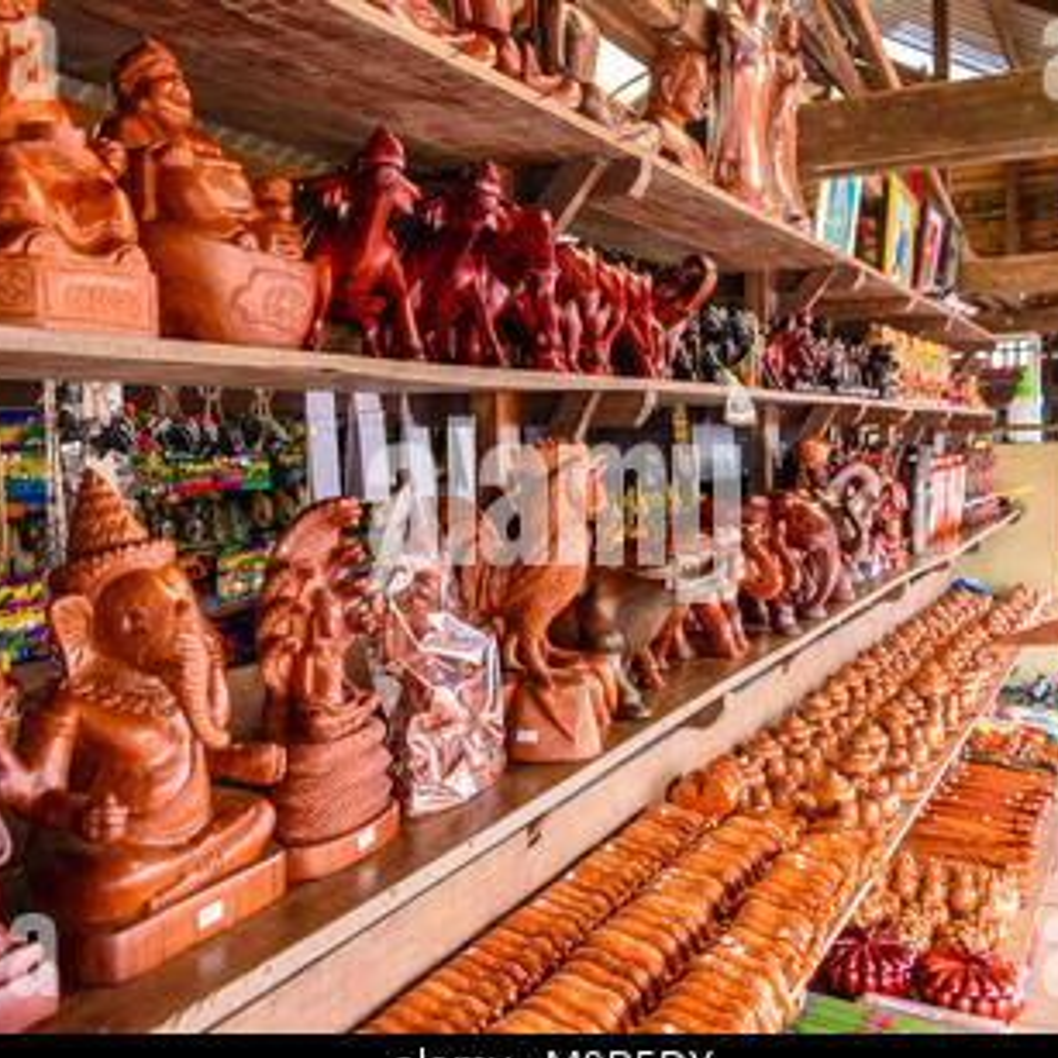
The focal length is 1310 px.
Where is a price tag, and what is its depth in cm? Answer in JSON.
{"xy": [322, 446], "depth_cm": 143.5}
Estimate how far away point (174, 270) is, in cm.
109.7
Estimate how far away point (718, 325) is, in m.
2.018
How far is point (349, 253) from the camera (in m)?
1.269
